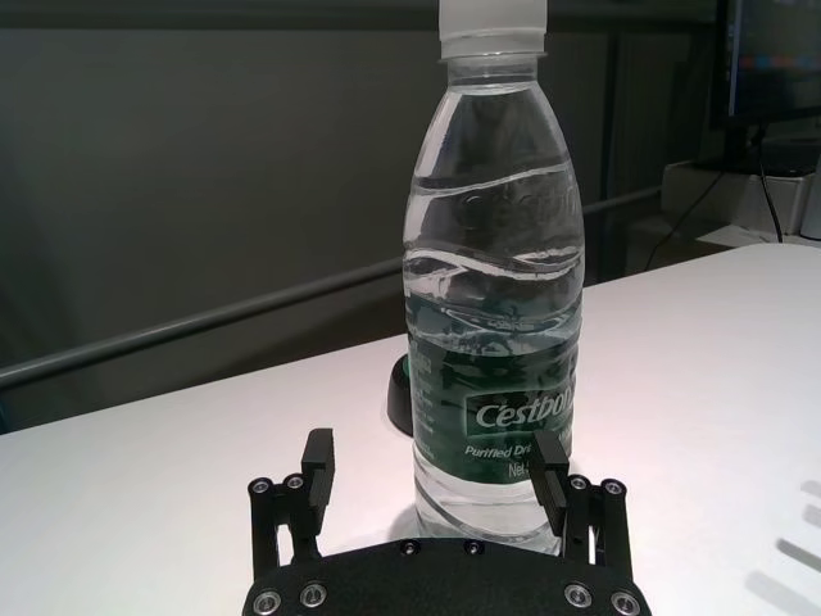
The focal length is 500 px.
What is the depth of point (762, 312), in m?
0.455
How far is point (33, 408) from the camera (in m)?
0.742
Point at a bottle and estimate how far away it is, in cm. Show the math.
Pixel: (494, 231)
Edges: (404, 275), (583, 275)
Apparent span = 583 − 404 = 179 px
Real span ≈ 6.0 cm
Distance from the camera = focal length × real span / apparent span = 500 × 6.0 / 179 = 16.8 cm
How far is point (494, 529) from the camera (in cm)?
19.4
